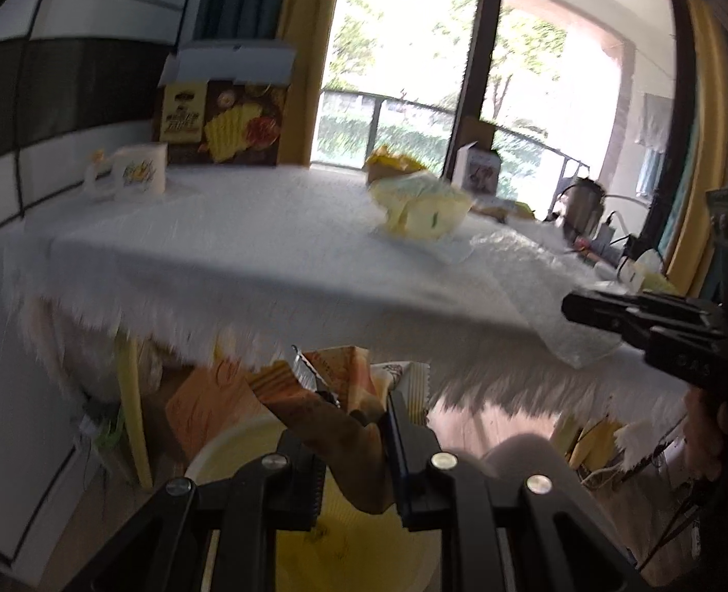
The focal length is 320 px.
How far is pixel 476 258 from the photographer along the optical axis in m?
0.381

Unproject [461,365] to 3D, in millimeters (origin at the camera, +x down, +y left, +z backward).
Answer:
(61, -88, -270)

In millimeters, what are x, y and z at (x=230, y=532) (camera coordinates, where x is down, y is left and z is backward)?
(49, 28, -48)

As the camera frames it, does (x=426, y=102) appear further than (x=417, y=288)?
Yes

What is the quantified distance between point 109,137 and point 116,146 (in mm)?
35

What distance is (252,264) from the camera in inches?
10.43

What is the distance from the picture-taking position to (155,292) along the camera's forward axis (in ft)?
0.866

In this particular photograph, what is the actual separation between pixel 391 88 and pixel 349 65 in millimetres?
383

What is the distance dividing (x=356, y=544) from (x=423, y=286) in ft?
1.136

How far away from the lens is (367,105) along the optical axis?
2101 millimetres

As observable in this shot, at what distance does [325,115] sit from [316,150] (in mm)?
307

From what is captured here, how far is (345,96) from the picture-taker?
209.1 centimetres

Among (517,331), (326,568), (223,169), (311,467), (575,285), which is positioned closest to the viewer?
(311,467)

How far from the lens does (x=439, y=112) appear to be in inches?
80.70

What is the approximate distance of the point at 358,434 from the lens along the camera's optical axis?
0.080 meters

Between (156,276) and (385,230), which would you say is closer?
(156,276)

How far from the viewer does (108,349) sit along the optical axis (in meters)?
0.451

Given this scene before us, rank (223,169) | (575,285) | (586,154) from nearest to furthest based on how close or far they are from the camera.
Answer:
(575,285), (223,169), (586,154)

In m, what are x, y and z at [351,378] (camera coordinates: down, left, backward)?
(0.025, 0.004, -0.095)

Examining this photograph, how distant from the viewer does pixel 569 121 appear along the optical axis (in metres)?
1.858

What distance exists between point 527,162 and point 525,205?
6.435ft

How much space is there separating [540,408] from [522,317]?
0.382 ft

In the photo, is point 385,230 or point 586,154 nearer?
point 385,230
